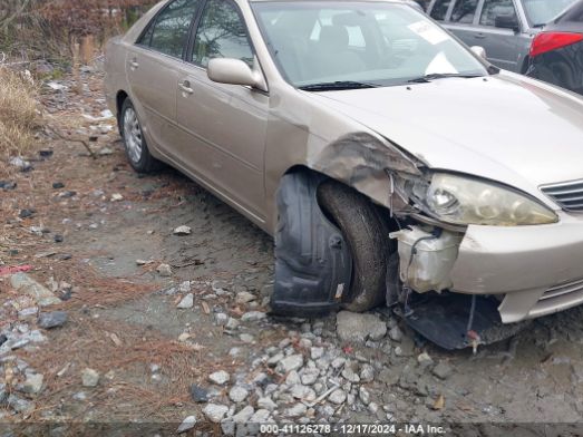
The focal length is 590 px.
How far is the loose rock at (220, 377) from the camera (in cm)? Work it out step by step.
Endpoints: (208, 377), (230, 377)
True size ≈ 9.5 cm
Apparent size = 230 - 208 = 22 px
Depth = focal length × true size / apparent size = 590 × 9.5 / 22 = 254.8 cm
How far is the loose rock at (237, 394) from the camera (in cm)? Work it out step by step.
Endpoints: (228, 394), (248, 394)
True size ≈ 8.4 cm
Apparent size = 248 - 228 = 20 px
Depth = focal length × true size / apparent size = 590 × 8.4 / 20 = 247.8 cm
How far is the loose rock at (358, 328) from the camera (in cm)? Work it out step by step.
Endpoints: (335, 327), (387, 327)
True size ≈ 24.9 cm
Apparent size = 387 - 335 = 52 px
Depth = focal length × true size / apparent size = 590 × 24.9 / 52 = 282.5 cm
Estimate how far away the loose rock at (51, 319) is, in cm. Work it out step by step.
Endpoints: (38, 322), (67, 317)
True size ≈ 14.7 cm
Apparent size = √((67 - 38)² + (322 - 317)²) = 29 px
Depth = focal length × true size / apparent size = 590 × 14.7 / 29 = 299.1 cm
